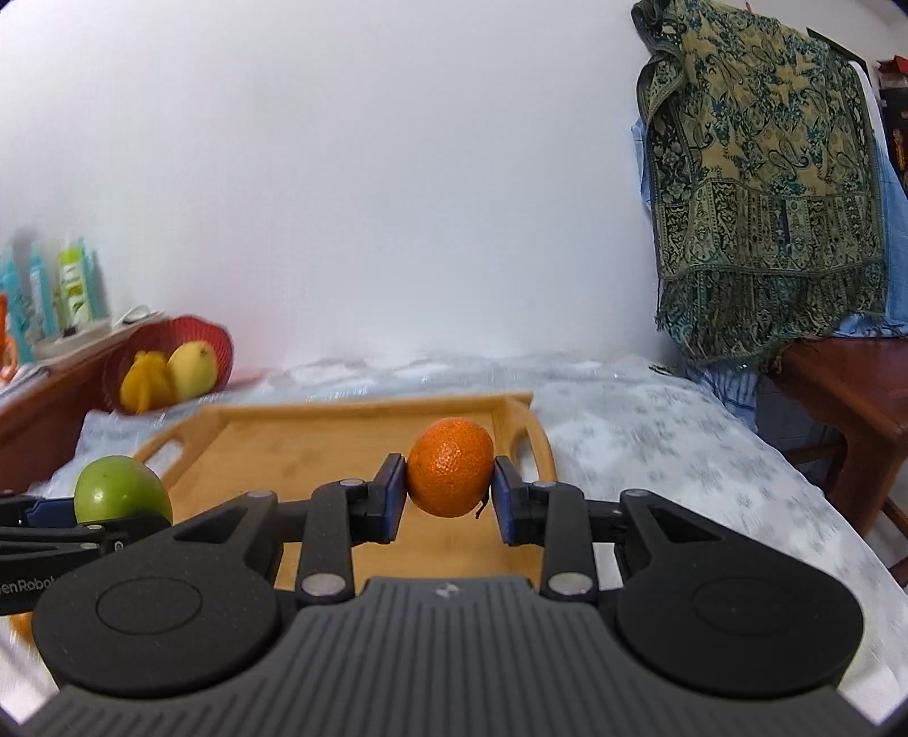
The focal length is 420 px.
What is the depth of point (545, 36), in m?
0.552
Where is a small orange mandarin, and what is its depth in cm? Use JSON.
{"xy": [450, 466], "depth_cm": 12.6}
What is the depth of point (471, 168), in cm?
63.8
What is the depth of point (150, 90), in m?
0.570
